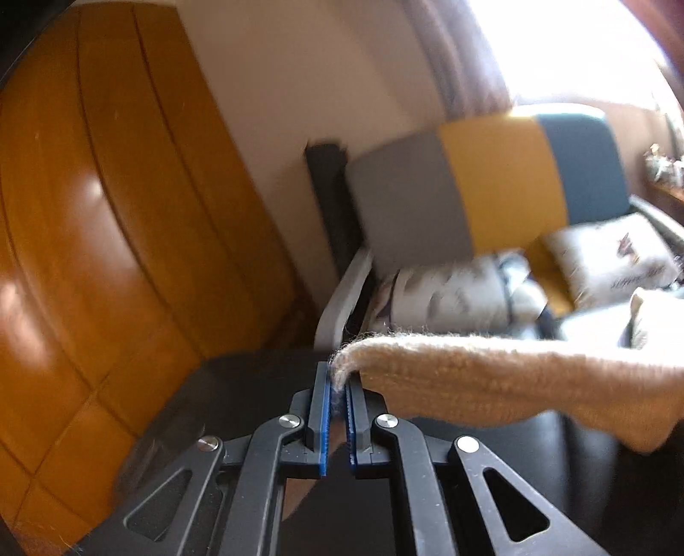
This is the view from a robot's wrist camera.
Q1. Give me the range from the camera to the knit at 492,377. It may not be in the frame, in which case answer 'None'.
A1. The knit at 492,377 has a depth from the camera of 10.1 centimeters.

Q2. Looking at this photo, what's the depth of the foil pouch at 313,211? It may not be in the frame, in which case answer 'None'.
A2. None

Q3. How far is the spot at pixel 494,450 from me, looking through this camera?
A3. Seen from the camera, the spot at pixel 494,450 lies at a depth of 24.3 centimeters.

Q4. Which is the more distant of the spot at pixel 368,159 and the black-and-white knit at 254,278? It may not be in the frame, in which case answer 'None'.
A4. None

